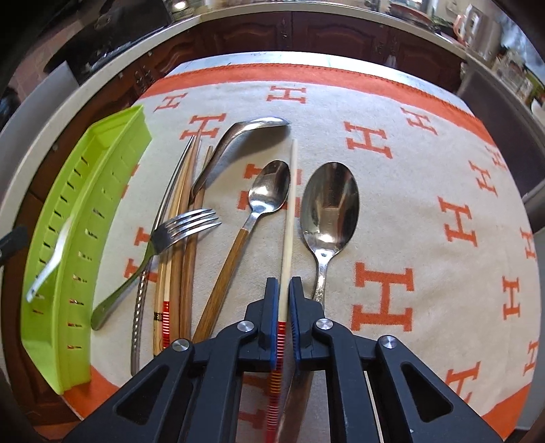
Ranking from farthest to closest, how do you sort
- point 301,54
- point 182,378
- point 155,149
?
1. point 301,54
2. point 155,149
3. point 182,378

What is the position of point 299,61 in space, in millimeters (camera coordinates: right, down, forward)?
(30, -307, 275)

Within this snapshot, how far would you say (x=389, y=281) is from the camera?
0.128 meters

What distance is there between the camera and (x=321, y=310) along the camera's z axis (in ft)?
0.296

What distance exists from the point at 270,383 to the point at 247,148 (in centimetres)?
18.7

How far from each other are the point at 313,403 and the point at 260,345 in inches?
2.95

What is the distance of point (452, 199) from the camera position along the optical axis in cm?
15.3

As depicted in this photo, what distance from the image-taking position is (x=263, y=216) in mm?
151

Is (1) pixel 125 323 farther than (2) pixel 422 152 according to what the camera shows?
No

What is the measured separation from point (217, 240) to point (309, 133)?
5.19 inches

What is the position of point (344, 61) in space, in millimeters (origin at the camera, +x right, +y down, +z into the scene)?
(118, -328, 282)

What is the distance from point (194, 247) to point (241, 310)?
0.181 ft

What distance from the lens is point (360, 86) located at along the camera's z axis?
0.229 meters

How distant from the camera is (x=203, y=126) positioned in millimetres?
198

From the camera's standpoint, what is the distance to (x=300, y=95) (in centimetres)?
21.5

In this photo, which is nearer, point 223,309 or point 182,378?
point 182,378

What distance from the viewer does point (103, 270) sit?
13.7 centimetres

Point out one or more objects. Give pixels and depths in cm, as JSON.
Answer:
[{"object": "orange-and-beige cloth", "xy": [426, 170], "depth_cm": 16.6}, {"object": "fork", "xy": [183, 225], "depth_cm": 13.5}, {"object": "large spoon", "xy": [330, 204], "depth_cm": 13.4}, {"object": "pale chopstick", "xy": [290, 211], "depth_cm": 15.0}, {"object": "bent metal ladle", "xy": [251, 126], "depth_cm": 16.2}, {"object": "wood-handled spoon", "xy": [268, 191], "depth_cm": 15.1}]
